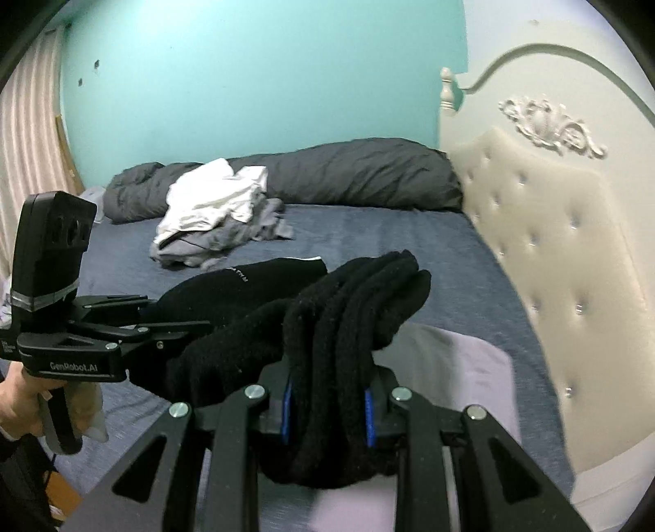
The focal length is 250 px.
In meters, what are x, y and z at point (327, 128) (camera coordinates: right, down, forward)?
(0.003, -0.727, 1.041)

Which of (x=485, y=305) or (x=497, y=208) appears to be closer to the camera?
(x=485, y=305)

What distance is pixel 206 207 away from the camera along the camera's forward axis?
73.2 cm

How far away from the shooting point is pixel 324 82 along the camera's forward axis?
2.925 ft

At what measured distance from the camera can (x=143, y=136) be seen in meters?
1.079

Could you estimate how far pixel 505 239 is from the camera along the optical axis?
0.505m

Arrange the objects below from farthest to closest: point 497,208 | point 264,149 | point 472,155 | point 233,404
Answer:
point 264,149, point 472,155, point 497,208, point 233,404

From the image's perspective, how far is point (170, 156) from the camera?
3.836 feet

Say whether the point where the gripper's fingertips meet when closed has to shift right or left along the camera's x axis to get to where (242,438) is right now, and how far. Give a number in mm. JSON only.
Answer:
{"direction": "left", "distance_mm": 23}

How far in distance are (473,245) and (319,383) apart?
0.694 meters

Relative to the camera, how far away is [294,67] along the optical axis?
0.850 meters

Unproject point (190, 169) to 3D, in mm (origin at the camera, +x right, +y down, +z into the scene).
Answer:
(-687, -563, 1043)

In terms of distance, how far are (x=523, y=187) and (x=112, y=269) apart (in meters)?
1.315

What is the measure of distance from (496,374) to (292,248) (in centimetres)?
60.8

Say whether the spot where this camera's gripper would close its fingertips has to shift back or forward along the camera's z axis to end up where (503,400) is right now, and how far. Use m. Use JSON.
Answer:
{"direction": "forward", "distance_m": 0.120}

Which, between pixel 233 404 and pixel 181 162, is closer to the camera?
pixel 233 404

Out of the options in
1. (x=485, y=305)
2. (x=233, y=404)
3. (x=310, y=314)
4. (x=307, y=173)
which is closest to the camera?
(x=233, y=404)

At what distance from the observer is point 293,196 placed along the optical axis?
35.12 inches

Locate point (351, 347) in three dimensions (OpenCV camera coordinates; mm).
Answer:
(9, 24, 90)

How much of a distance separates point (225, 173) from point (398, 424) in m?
1.073

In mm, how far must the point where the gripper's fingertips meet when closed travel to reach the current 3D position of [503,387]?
302

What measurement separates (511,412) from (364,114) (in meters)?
1.205

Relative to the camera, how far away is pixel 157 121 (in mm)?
1025

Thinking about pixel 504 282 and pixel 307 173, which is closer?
pixel 504 282

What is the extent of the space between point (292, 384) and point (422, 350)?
12.48 inches

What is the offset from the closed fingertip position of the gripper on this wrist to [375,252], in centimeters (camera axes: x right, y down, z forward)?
(13.2, -11.4, 54.4)

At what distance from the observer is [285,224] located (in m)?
0.808
